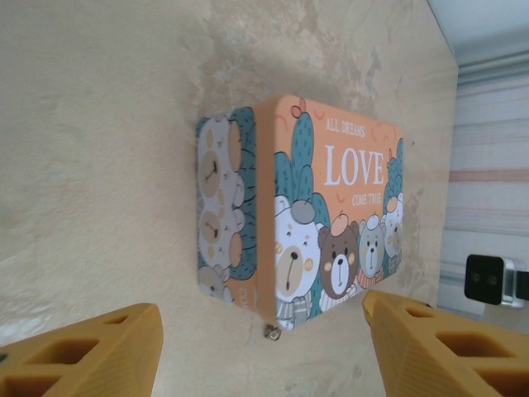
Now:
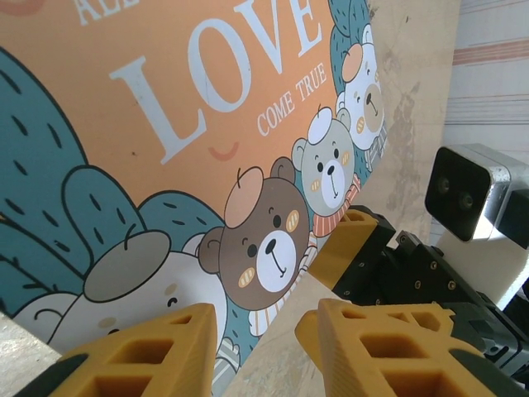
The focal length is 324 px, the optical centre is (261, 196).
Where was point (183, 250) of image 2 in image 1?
[316, 225]
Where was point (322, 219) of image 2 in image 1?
moved
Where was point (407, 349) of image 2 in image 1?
on the gripper
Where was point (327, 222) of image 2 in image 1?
moved
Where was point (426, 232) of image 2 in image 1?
hidden
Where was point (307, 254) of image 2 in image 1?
moved
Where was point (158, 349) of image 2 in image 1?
on the gripper
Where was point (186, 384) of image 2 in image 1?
on the gripper
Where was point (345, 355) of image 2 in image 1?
on the gripper
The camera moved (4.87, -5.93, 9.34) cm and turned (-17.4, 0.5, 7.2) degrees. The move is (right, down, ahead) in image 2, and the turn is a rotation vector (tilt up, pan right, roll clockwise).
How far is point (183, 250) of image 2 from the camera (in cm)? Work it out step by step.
Match in image 1: (316, 225)
Lens distortion: small
With the camera's turn undone = (316, 225) rotated by (17.4, -0.5, -7.2) degrees = (311, 119)
Parallax in y = 119 - 250 = -131 px
Pixels from centre = 119 - 196 = -77 px
Depth = (focal length * move down - pixels from centre * move ahead) / parallax = (324 * (-5.93) - (-77) * 9.34) / (-131) = (-1921.32 - (-719.18)) / (-131) = -1202.14 / (-131) = 9.2 cm
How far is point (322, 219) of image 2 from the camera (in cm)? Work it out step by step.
Match in image 1: it moved, so can't triangulate
Depth: about 14.4 cm
